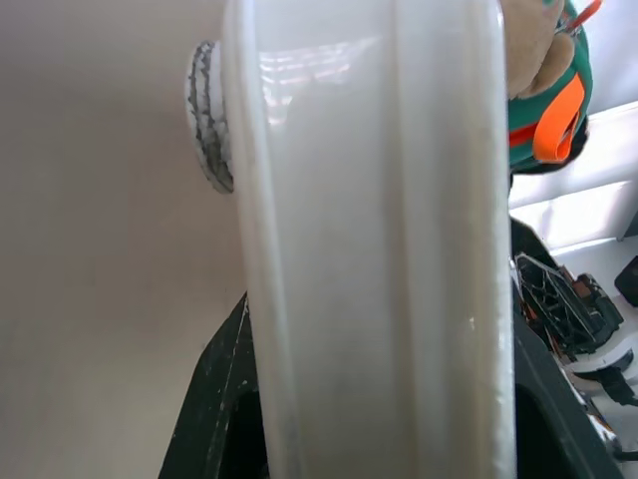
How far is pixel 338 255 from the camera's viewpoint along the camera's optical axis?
0.189ft

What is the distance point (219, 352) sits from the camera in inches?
2.73

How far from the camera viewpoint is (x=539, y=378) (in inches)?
2.55

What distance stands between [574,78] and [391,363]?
1.139ft

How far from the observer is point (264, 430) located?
0.061 m

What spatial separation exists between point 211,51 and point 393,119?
34 millimetres

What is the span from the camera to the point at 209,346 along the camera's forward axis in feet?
0.232

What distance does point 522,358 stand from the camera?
67 millimetres

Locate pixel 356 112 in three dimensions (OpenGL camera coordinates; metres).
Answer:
(0.005, 0.019, -0.057)

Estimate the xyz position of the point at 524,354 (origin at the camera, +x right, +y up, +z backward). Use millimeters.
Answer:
(36, -20, -68)

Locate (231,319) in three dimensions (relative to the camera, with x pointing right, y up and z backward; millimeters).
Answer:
(-17, -15, -75)

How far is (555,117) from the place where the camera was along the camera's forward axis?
0.314 metres

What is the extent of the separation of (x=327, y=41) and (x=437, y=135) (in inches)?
0.83

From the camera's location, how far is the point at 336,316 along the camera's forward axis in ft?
0.189

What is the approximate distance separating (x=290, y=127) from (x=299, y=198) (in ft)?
0.034

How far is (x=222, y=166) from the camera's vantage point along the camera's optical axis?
0.069m

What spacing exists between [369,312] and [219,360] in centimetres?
2.8

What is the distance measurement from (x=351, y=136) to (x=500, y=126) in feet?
0.071
